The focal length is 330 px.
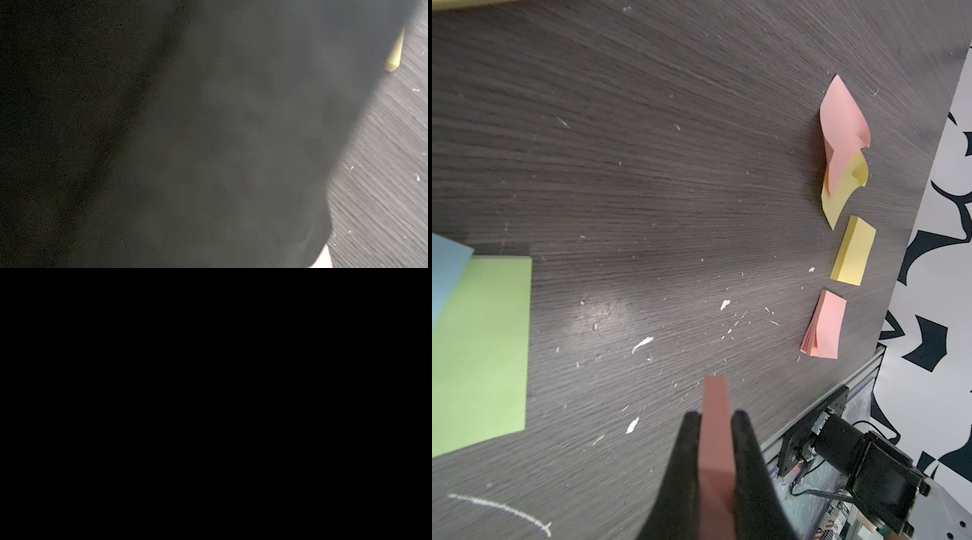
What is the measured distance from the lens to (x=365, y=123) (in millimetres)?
218

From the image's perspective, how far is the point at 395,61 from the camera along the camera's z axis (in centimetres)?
22.5

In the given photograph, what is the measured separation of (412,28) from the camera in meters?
0.233

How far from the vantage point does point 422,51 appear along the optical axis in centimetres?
22.9

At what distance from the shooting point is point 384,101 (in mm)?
221

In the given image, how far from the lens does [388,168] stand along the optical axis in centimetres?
21.0

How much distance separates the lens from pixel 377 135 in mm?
216

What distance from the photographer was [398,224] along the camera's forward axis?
0.201m
